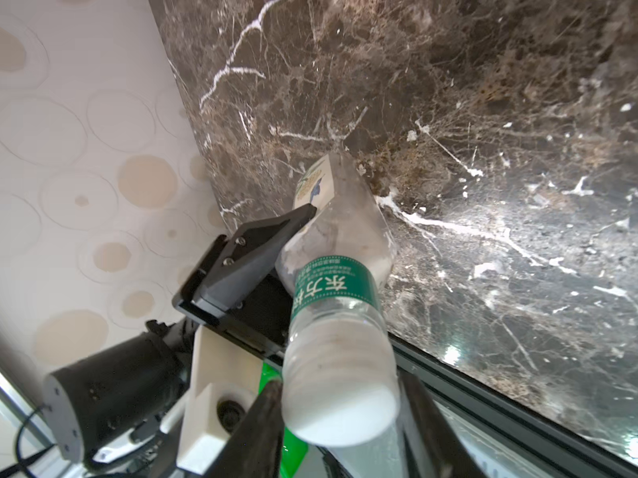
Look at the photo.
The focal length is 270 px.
Along the viewing direction, how far away is the white cap located at (343, 414)?
Answer: approx. 8.5 centimeters
Along the viewing direction, how far away is pixel (517, 128)?
Answer: approx. 15.5 centimeters
What's the depth to pixel (233, 67)?
Answer: approx. 36.3 centimeters
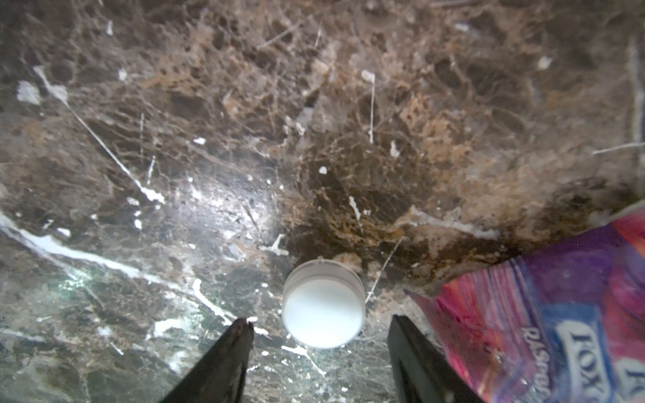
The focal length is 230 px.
Along the viewing direction, how far away is the loose white cap located at (323, 307)?
Answer: approx. 10.4 centimeters
Along the viewing direction, how far away is pixel (241, 284)?
Answer: approx. 11.5 centimeters
What's the depth to pixel (457, 378)?
Answer: approx. 6.4 centimeters
